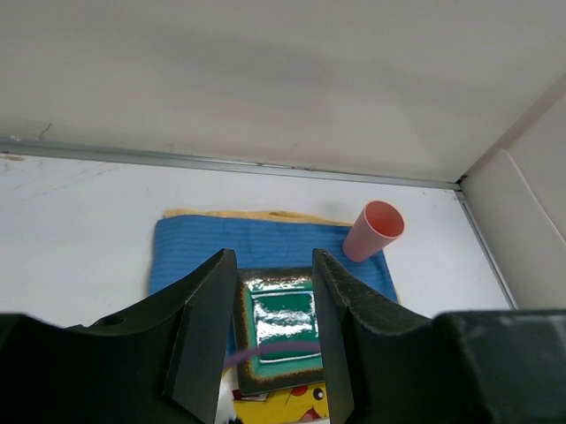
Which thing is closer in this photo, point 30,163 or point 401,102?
point 30,163

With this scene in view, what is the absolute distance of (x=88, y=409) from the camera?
4.5 cm

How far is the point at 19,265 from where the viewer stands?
54.1 cm

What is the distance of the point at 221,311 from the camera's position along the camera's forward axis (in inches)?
4.64

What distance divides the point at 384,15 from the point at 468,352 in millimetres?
647

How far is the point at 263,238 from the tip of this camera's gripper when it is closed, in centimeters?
53.9

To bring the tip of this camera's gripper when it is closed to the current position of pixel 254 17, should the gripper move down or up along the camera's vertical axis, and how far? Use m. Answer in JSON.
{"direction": "up", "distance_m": 0.324}

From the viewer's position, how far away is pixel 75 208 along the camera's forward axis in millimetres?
616

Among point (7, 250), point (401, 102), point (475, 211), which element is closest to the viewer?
point (7, 250)

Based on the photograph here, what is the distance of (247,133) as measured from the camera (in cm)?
73.3

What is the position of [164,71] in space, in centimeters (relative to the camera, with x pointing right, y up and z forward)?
(-20.6, 24.6, 58.3)

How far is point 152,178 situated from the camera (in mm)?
699

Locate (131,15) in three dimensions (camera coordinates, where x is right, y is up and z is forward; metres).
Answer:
(-0.224, 0.293, 0.497)

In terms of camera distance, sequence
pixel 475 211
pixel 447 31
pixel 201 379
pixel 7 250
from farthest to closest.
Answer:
pixel 475 211, pixel 447 31, pixel 7 250, pixel 201 379

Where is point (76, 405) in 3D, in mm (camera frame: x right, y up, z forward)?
(-26, -24, 43)

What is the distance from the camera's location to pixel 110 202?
64.2 cm

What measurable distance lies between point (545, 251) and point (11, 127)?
3.741 feet

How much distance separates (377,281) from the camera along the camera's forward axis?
0.721 meters

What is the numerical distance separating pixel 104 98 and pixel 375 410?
68.5 cm

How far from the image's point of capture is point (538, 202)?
81.2cm

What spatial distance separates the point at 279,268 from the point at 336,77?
1.235ft

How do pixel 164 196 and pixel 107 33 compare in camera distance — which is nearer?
pixel 107 33

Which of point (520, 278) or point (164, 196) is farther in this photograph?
point (520, 278)

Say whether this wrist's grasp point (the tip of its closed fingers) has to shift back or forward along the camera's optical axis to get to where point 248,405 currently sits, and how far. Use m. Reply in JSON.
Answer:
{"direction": "forward", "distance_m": 0.379}

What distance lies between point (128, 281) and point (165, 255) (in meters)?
0.072

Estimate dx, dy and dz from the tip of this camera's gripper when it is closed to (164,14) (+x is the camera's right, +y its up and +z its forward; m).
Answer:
(-0.172, 0.314, 0.355)

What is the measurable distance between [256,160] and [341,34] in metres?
0.330
